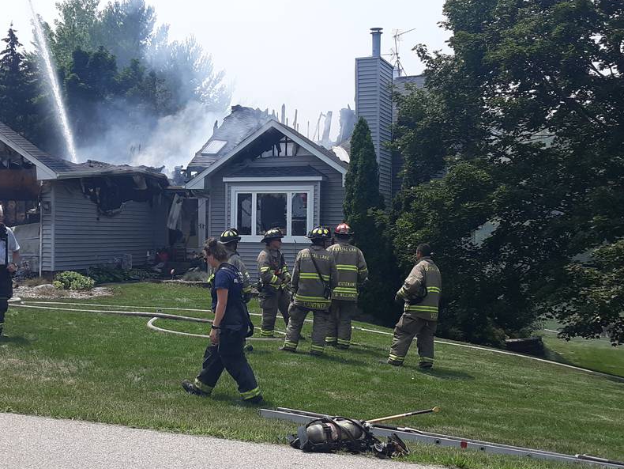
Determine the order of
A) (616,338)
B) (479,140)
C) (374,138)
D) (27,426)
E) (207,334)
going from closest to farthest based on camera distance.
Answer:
1. (27,426)
2. (207,334)
3. (616,338)
4. (479,140)
5. (374,138)

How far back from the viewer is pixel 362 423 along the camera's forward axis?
7.28 metres

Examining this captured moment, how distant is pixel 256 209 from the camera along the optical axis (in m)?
24.6

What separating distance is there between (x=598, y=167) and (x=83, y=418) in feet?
43.6

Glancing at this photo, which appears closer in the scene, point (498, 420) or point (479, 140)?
point (498, 420)

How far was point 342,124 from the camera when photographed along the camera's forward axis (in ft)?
164

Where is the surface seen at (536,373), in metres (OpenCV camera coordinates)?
(3.68, 2.30, 14.70)

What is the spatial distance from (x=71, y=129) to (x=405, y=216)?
107 feet

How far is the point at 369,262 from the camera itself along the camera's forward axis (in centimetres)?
2188

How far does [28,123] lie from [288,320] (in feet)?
114

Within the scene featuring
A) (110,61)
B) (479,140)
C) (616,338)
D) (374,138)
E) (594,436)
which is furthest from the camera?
(110,61)

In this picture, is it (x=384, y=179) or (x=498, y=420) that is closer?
(x=498, y=420)

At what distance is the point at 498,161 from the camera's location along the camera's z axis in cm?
2020

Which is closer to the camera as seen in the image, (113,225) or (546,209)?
(546,209)

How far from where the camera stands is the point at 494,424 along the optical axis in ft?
29.8

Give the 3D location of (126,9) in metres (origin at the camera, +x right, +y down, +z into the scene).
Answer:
(-16.10, -19.60, 73.11)

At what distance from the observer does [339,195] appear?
78.4 ft

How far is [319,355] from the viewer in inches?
495

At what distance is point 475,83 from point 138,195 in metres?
11.7

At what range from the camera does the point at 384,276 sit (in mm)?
21783

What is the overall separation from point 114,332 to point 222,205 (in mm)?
11854

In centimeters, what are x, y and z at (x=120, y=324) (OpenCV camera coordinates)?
(-329, 155, 1443)

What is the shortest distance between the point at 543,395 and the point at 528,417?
7.32ft
